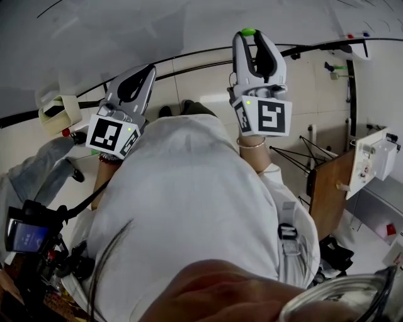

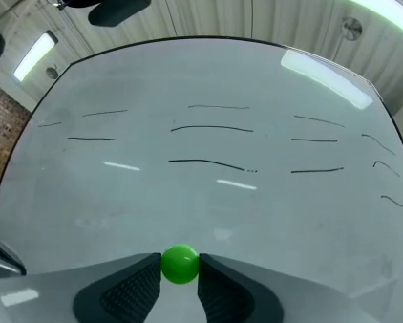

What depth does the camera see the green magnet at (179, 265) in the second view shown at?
About 71 mm.

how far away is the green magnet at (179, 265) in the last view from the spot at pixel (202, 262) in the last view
About 15 mm.

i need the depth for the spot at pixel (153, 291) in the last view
About 59 mm.

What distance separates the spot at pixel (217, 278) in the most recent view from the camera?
About 55 mm.

